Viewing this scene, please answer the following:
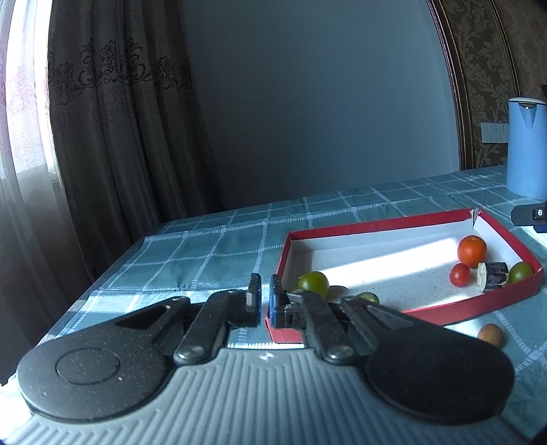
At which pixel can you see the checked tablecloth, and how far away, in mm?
[219, 246], 466 mm

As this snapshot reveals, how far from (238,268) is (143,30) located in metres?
1.07

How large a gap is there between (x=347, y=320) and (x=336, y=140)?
3.702 feet

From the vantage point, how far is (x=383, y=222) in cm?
35.2

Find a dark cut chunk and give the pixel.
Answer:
[492,281]

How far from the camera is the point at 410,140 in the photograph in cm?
98.0

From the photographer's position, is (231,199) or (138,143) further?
(231,199)

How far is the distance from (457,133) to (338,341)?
45.38 inches

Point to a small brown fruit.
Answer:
(490,334)

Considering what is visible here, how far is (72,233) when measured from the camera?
602 mm

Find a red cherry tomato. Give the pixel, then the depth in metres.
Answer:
[460,274], 0.218 metres

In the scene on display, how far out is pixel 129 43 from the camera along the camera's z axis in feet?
2.46

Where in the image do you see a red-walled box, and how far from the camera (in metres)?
[383,224], 0.352 metres

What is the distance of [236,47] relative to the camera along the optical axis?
1.07 m

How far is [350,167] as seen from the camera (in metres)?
1.13

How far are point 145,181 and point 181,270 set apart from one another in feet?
1.95

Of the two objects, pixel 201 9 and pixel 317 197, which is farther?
pixel 201 9

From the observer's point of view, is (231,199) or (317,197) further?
(231,199)

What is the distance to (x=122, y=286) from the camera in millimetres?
378

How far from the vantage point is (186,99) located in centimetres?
118.5

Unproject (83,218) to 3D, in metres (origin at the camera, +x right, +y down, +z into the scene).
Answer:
(-0.599, 0.006, 0.681)

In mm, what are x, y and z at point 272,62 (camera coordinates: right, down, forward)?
(27, -734, 1059)
